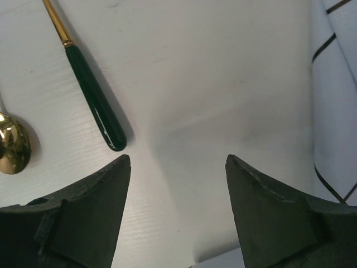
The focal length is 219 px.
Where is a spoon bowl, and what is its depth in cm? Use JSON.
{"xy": [12, 144], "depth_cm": 16.7}
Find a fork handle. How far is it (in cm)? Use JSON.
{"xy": [92, 101], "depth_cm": 15.9}
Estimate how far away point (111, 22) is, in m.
0.158
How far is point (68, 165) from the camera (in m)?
0.182
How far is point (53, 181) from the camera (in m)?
0.186
